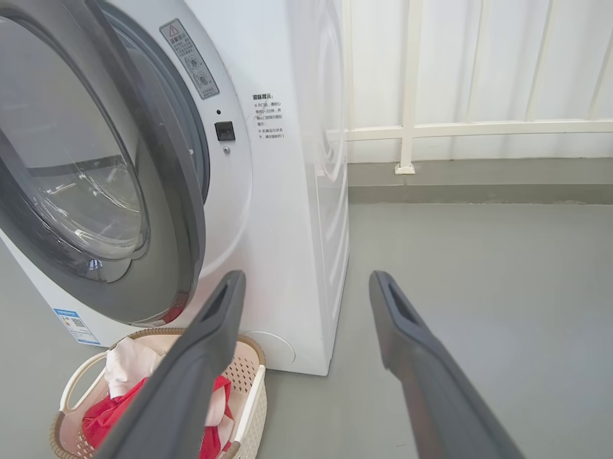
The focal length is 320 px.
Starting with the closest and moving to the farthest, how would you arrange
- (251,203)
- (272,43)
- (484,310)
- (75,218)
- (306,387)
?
1. (272,43)
2. (251,203)
3. (75,218)
4. (306,387)
5. (484,310)

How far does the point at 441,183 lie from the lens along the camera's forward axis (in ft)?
3.508

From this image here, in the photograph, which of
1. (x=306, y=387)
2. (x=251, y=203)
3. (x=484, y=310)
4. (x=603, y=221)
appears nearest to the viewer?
(x=251, y=203)

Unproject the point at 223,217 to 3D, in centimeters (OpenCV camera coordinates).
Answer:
(-11.4, -1.5, 42.3)

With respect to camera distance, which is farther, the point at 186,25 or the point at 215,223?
the point at 215,223

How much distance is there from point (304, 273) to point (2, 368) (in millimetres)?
760

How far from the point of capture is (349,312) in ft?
2.291

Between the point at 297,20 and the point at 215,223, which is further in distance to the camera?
the point at 215,223

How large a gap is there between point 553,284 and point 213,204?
2.517 feet

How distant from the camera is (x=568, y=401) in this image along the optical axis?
48.4cm

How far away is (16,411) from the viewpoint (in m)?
0.556

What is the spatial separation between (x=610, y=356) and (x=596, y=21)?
933 mm

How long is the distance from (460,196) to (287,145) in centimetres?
92.1

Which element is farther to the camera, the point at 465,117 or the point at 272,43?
the point at 465,117

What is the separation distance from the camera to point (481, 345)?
59.2cm

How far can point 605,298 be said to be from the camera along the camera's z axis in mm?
658

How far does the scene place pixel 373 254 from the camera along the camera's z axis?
0.887m

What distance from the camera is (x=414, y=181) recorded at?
1.103 m

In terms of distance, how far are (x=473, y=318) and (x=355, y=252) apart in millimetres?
345

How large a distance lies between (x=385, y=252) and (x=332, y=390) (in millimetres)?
449

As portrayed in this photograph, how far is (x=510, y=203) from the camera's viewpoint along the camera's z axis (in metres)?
1.059

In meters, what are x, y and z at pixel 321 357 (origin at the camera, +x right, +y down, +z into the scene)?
(0.024, 0.211, 0.511)

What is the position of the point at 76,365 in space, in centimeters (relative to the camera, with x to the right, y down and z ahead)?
(-49.9, 29.6, 64.4)
